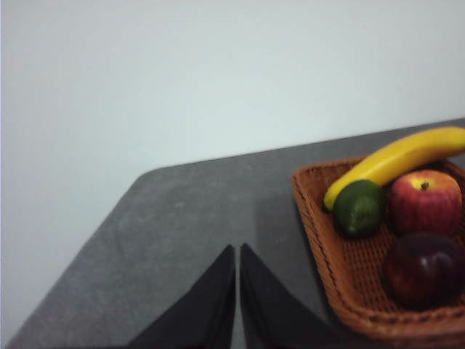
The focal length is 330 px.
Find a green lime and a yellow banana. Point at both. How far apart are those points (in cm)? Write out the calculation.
Green lime: pixel (357, 207), depth ≈ 36.1 cm
Yellow banana: pixel (396, 159), depth ≈ 41.1 cm
Offset across the image ≈ 8.5 cm
Depth offset = 41.1 - 36.1 = 5.0 cm
Total distance = sqrt(offset across the image^2 + depth offset^2) = sqrt(8.5^2 + 5.0^2) = 9.9 cm
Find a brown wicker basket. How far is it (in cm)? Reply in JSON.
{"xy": [341, 287], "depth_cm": 25.3}
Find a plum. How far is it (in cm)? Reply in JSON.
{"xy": [423, 270], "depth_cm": 25.9}
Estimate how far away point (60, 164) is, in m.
0.76
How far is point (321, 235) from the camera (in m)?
0.32
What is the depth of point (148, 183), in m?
0.71
